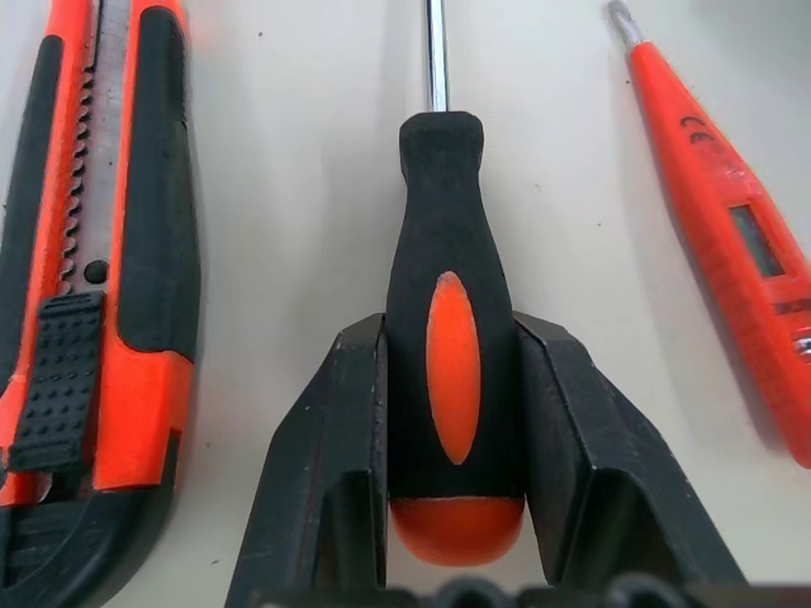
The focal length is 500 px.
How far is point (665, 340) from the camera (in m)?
0.101
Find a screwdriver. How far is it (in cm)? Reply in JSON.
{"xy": [453, 367], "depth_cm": 7.7}
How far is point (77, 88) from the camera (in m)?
0.117
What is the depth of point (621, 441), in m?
0.061
